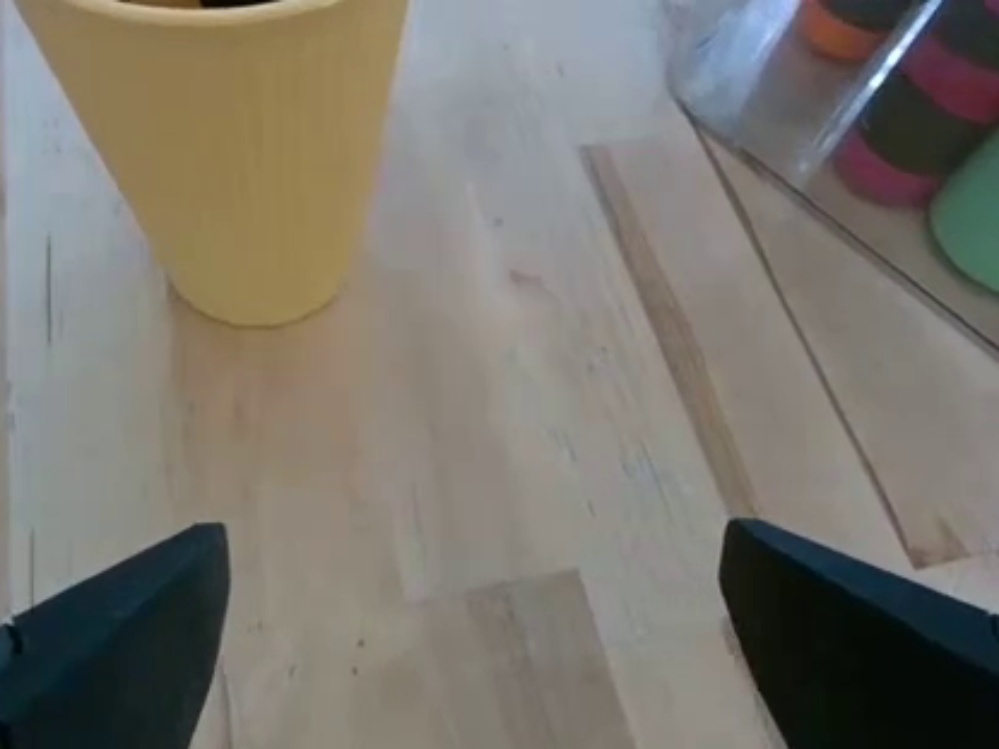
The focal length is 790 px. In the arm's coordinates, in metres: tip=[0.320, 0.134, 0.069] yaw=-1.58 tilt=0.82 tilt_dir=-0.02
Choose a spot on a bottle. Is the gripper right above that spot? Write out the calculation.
Bottle: pixel (995, 44)
Spot straight below the gripper: (463, 668)
Gap right in the picture ≈ 0.140 m
Gap up in the picture ≈ 0.150 m
Picture right, in the arm's axes = (cos(yaw), sin(yaw)) = (cos(-1.58), sin(-1.58)) = (-0.009, -1.000)
Picture up, in the arm's axes = (-sin(yaw), cos(yaw)) = (1.000, -0.009)
Move = gap right × picture right + gap up × picture up = 0.140 × (-0.009, -1.000) + 0.150 × (1.000, -0.009) = (0.149, -0.141) m
Goal = tip + move = (0.320, 0.134) + (0.149, -0.141) = (0.469, -0.007) m
Length of the move = √(0.149² + (-0.141)²) = 0.205 m
Lined up (within 0.02 m)? 0.205 ≥ 0.02, so no
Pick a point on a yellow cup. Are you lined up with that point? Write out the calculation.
Yellow cup: pixel (229, 97)
Spot straight below the gripper: (463, 668)
Gap right in the picture ≈ -0.045 m
Gap up in the picture ≈ 0.080 m
Picture right, in the arm's axes = (cos(yaw), sin(yaw)) = (cos(-1.58), sin(-1.58)) = (-0.009, -1.000)
Picture up, in the arm's axes = (-sin(yaw), cos(yaw)) = (1.000, -0.009)
Move = gap right × picture right + gap up × picture up = -0.045 × (-0.009, -1.000) + 0.080 × (1.000, -0.009) = (0.080, 0.044) m
Goal = tip + move = (0.320, 0.134) + (0.080, 0.044) = (0.400, 0.178) m
Length of the move = √(0.080² + 0.044²) = 0.091 m
Lined up (within 0.02 m)? 0.091 ≥ 0.02, so no
